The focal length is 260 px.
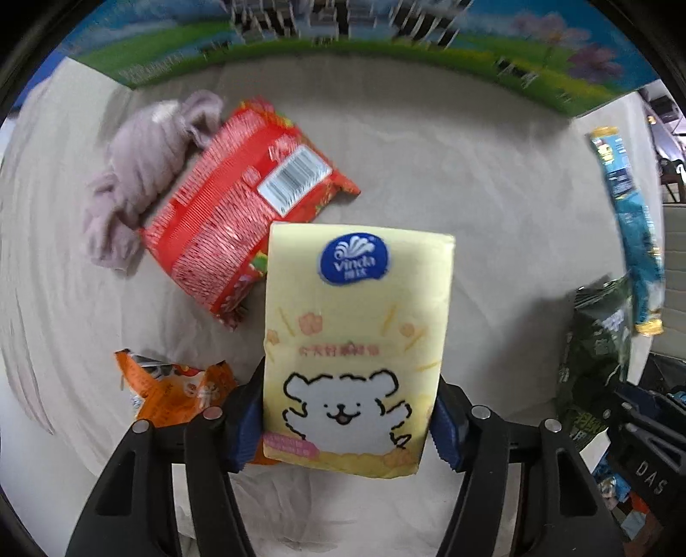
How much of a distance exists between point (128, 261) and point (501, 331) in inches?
7.86

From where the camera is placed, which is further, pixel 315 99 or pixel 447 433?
pixel 315 99

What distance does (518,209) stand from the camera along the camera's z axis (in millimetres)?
102

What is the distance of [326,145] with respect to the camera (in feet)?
0.331

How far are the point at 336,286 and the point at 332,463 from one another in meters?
0.063

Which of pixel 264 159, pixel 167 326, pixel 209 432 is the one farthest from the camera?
pixel 167 326

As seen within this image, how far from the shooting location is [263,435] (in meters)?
0.084

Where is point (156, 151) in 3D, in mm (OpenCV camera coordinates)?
(-96, -70, 94)

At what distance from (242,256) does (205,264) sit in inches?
0.66

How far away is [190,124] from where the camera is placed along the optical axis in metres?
0.097

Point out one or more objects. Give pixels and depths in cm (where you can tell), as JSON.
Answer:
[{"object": "yellow Vinda tissue pack", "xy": [355, 333], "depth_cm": 7.7}, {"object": "red snack bag", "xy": [240, 214], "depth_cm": 9.4}, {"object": "green pouch", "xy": [595, 342]}, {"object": "orange packet", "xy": [171, 389]}]

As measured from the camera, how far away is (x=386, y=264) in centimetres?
7.5

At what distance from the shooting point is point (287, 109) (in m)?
0.098

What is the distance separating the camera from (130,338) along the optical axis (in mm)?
114

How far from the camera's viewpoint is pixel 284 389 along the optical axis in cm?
8.2

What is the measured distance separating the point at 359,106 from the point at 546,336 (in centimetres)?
15.0

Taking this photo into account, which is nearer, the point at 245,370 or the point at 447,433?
the point at 447,433

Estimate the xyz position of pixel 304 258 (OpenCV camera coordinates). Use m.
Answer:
(-0.012, -0.009, 0.077)
